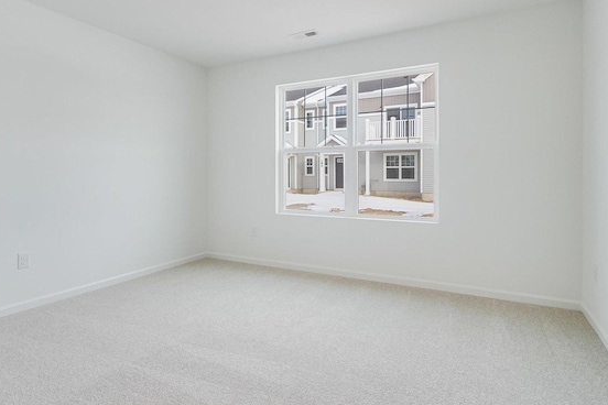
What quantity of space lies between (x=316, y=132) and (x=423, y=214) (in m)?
1.56

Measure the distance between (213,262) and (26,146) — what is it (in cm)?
231

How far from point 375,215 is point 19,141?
129 inches

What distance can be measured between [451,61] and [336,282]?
2.46 metres

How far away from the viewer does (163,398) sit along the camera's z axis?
1.81 metres

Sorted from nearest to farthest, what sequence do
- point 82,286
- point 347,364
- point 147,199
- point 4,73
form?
point 347,364 → point 4,73 → point 82,286 → point 147,199

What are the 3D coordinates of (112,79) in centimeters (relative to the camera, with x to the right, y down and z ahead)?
(-195, -126, 367)

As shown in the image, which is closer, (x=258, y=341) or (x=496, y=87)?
(x=258, y=341)

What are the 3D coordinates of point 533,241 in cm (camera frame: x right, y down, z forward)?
(198, 33, 298)

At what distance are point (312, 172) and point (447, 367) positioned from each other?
2719 mm

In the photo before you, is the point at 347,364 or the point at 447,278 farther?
the point at 447,278

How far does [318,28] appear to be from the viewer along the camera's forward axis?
3.40 metres

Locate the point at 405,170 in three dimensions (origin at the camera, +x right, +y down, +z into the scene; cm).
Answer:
(108, -35, 370)

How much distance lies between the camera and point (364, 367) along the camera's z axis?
2.08 m

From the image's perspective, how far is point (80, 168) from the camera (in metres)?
3.43

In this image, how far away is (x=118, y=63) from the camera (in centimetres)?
372

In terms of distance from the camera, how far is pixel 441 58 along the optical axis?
130 inches

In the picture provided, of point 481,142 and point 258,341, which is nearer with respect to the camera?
point 258,341

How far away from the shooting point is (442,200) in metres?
3.35

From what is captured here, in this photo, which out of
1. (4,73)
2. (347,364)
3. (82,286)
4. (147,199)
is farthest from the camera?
(147,199)

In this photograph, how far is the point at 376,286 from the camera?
356 centimetres

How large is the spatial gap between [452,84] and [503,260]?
5.52 ft

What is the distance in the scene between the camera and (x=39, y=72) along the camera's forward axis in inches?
121
